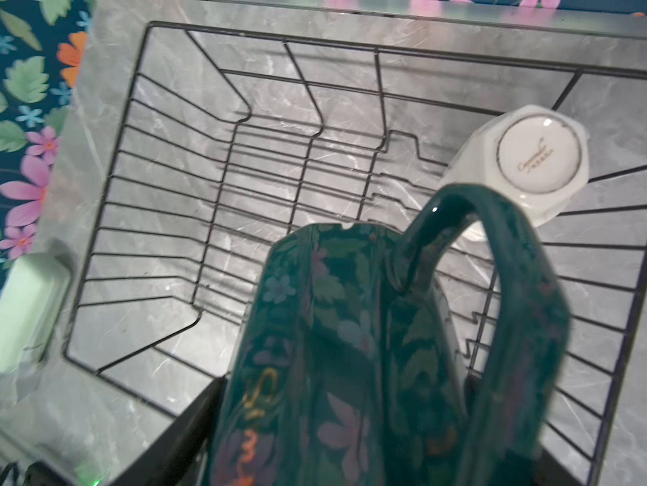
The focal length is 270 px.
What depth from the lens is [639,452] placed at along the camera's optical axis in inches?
9.28

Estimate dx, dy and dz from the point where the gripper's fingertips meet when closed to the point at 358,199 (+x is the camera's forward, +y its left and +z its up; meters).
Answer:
(0.229, -0.038, 0.097)

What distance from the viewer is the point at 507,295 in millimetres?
46

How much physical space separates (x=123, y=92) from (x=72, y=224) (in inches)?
8.59

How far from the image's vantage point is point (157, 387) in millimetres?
410

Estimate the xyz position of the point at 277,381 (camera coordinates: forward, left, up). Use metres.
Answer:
(0.067, 0.011, -0.031)

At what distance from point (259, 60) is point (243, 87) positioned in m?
0.041

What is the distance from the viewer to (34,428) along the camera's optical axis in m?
0.482

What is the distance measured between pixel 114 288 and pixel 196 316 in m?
0.156

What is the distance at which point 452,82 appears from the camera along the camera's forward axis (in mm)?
295

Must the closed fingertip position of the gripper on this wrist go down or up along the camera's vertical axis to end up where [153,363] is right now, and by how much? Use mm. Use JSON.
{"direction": "down", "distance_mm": 113}

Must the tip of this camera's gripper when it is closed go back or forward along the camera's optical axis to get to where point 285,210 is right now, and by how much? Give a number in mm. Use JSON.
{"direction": "forward", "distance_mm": 259}

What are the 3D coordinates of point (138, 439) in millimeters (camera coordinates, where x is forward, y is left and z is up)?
(417, 262, -261)

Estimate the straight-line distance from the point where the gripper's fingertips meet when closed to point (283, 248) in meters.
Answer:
0.050

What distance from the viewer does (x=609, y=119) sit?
0.247 m

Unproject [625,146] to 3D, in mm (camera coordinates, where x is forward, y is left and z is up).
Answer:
(242, -297, 89)

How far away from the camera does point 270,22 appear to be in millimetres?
374

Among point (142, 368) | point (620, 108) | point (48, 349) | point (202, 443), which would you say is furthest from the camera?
point (48, 349)

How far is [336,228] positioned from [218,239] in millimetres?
323

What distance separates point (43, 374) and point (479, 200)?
677mm

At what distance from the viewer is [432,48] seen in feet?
0.994

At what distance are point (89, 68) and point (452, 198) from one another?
25.67 inches

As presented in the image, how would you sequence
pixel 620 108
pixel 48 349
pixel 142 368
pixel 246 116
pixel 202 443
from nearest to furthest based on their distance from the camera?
pixel 202 443 → pixel 620 108 → pixel 246 116 → pixel 142 368 → pixel 48 349

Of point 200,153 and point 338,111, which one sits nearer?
point 338,111

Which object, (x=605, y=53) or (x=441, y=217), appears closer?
(x=441, y=217)

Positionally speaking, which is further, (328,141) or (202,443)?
(328,141)

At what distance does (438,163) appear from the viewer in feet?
0.971
